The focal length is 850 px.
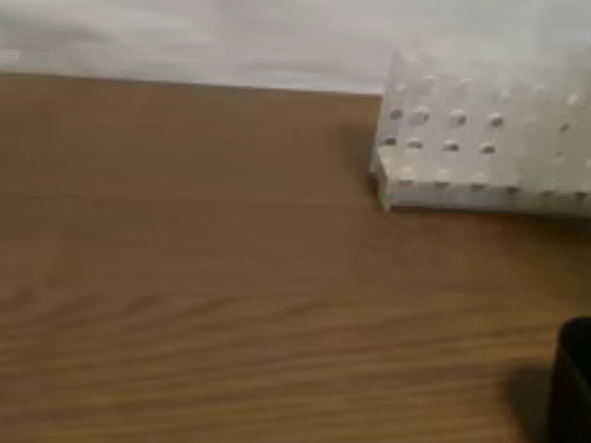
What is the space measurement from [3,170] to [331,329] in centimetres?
22.5

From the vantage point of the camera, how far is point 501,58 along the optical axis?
475 millimetres

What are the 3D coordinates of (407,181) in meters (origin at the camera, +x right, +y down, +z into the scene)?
(0.065, -0.024, 0.502)

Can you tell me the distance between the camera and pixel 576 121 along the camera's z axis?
489 mm

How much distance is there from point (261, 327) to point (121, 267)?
82 millimetres

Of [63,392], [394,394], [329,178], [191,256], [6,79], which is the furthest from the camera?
[6,79]

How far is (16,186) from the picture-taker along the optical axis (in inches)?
18.94

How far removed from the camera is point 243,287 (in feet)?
1.406

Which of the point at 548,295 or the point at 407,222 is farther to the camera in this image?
the point at 407,222

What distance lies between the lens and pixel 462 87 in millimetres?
475

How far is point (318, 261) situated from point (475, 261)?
0.089 m

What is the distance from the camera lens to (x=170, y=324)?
397 mm

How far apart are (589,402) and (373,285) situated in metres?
0.139

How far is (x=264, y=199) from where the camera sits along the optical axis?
50.5 cm

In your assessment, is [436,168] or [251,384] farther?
[436,168]

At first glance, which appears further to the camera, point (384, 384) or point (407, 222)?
point (407, 222)

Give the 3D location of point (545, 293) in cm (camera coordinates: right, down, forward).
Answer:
(13.2, 3.7, 45.9)

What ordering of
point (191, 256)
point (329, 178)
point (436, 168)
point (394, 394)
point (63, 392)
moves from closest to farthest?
point (63, 392)
point (394, 394)
point (191, 256)
point (436, 168)
point (329, 178)

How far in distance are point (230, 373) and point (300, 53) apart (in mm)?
322

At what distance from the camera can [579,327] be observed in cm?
36.3

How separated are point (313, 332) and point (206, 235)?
93 millimetres

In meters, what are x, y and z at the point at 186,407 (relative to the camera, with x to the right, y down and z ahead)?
(-0.046, 0.077, 0.354)

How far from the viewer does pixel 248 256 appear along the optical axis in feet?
1.482
